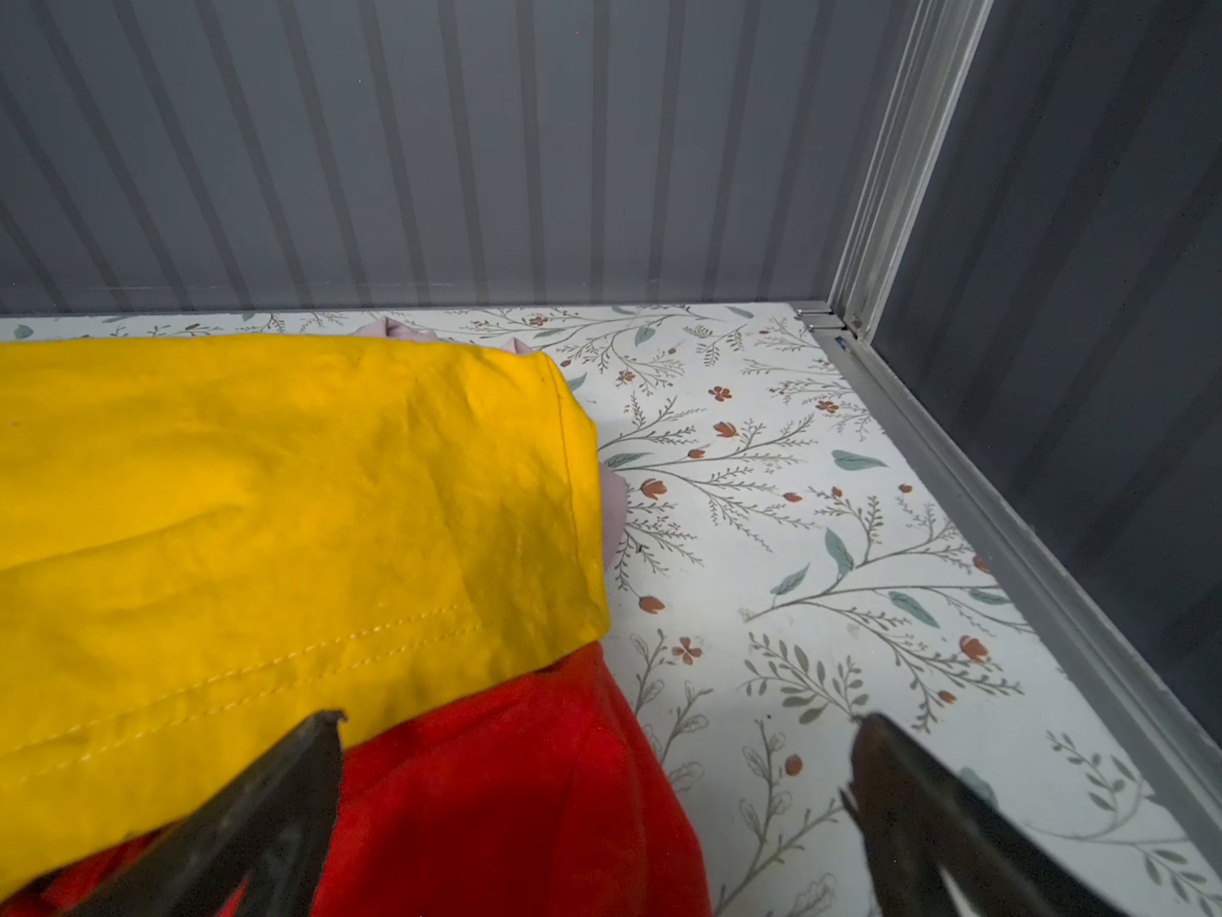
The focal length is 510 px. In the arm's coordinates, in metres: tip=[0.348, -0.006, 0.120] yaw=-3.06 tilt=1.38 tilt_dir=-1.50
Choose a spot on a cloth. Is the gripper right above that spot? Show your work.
Cloth: pixel (511, 807)
Going straight down, the gripper lands at: (588, 829)
Gap right in the image ≈ -0.019 m
Gap up in the image ≈ 0.004 m
Image right, in the arm's axes = (cos(yaw), sin(yaw)) = (cos(-3.06), sin(-3.06)) = (-0.997, -0.082)
Image up, in the arm's axes = (-sin(yaw), cos(yaw)) = (0.082, -0.997)
Move = gap right · image right + gap up · image up = -0.019 · (-0.997, -0.082) + 0.004 · (0.082, -0.997) = (0.019, -0.002) m
Goal = tip + move = (0.348, -0.006) + (0.019, -0.002) = (0.367, -0.008) m
Distance to move = √(0.019² + (-0.002)²) = 0.019 m
Lined up (within 0.02 m)? 0.019 < 0.02, so yes
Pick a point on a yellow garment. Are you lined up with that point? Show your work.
Yellow garment: pixel (215, 536)
Going straight down, the gripper lands at: (588, 829)
Gap right in the image ≈ -0.087 m
Gap up in the image ≈ 0.039 m
Image right, in the arm's axes = (cos(yaw), sin(yaw)) = (cos(-3.06), sin(-3.06)) = (-0.997, -0.082)
Image up, in the arm's axes = (-sin(yaw), cos(yaw)) = (0.082, -0.997)
Move = gap right · image right + gap up · image up = -0.087 · (-0.997, -0.082) + 0.039 · (0.082, -0.997) = (0.090, -0.032) m
Goal = tip + move = (0.348, -0.006) + (0.090, -0.032) = (0.438, -0.038) m
Distance to move = √(0.090² + (-0.032)²) = 0.096 m
Lined up (within 0.02 m)? 0.096 ≥ 0.02, so no
